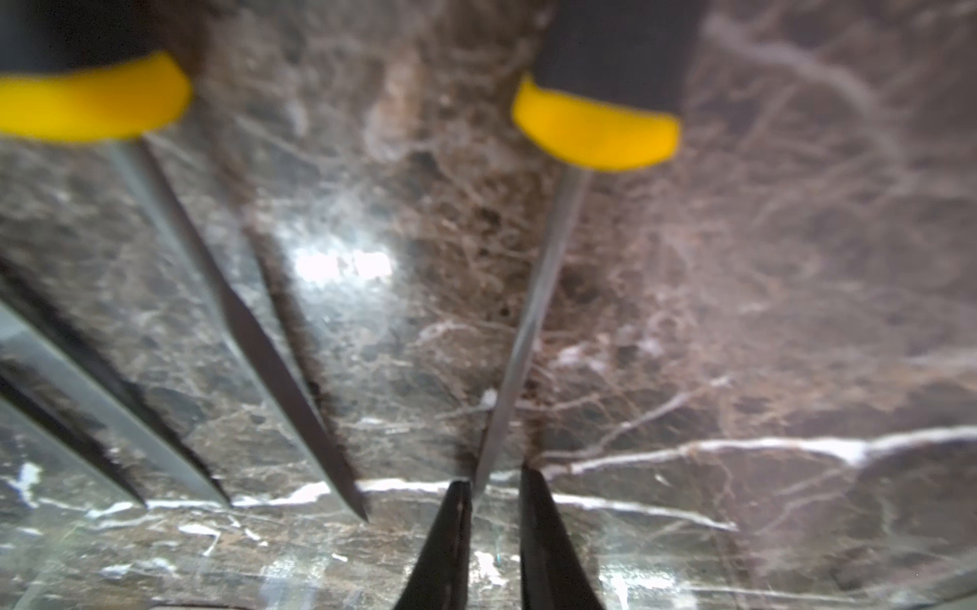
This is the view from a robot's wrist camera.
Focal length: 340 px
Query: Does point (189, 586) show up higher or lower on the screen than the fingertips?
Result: lower
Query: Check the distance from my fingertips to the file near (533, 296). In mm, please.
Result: 63 millimeters
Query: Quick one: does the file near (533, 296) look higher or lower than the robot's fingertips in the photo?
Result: higher
